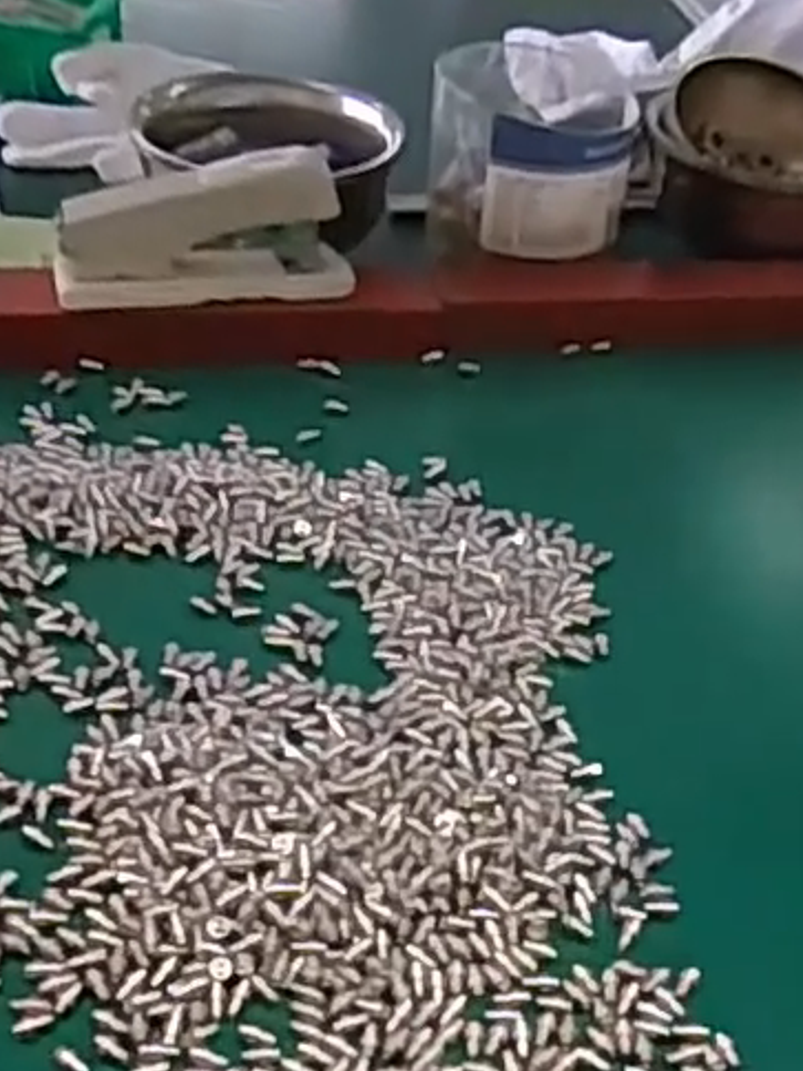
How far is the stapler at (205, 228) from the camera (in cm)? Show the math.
Endpoints: (52, 280), (352, 267)
Real size ≈ 12.8 cm
Apparent size = sqrt((352 - 52)^2 + (280 - 267)^2) = 300 px
Focal length ≈ 1300 px
Distance = focal length * real size / apparent size = 1300 * 12.8 / 300 = 55.5 cm
